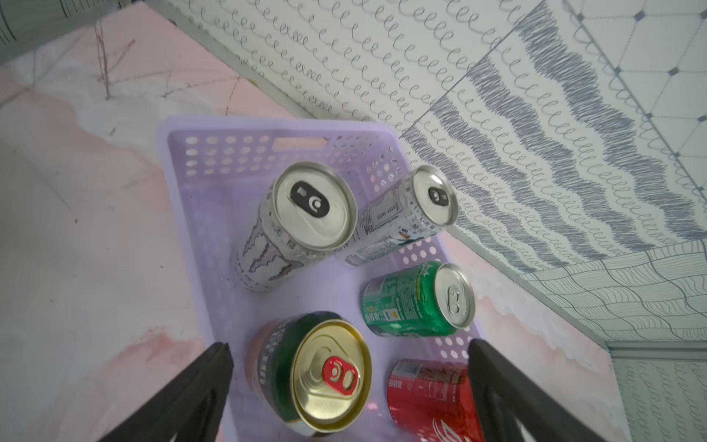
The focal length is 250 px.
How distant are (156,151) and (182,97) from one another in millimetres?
75

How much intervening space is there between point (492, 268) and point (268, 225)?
48.2 cm

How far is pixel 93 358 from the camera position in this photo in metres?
0.18

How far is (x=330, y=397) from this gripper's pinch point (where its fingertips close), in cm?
6.9

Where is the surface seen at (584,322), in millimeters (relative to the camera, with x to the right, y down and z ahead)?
(592, 252, 621)

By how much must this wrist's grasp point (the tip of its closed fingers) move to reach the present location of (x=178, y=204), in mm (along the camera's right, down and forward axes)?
(-115, -57, 71)

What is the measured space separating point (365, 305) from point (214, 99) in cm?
29.4

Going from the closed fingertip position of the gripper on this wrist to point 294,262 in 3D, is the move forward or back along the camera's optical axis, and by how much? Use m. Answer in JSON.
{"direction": "forward", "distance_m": 0.054}

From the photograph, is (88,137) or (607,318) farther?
(607,318)

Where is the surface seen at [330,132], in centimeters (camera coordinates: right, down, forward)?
(-2.0, -8.5, 27.1)

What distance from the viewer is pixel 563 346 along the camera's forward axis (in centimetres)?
51.3

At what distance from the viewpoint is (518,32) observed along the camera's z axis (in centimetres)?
24.9

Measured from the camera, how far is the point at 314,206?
146 millimetres

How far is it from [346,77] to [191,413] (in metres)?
0.35

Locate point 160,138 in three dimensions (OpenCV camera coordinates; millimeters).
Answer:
(-134, -51, 176)

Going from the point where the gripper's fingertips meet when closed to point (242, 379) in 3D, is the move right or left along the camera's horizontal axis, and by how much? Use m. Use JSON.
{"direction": "left", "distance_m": 0.094}

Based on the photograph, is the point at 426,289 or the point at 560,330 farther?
the point at 560,330

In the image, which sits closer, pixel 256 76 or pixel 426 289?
pixel 426 289

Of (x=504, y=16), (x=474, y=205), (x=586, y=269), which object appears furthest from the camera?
(x=586, y=269)

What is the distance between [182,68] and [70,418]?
31.7cm

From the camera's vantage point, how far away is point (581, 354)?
1.768 feet

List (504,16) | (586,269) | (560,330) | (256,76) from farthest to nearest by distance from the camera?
(560,330)
(586,269)
(256,76)
(504,16)

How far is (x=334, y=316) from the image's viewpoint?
0.16 meters

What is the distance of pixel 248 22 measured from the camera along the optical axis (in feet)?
1.05

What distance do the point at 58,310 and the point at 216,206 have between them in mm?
130

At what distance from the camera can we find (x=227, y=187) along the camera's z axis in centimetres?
27.2

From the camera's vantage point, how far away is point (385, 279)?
0.922 ft
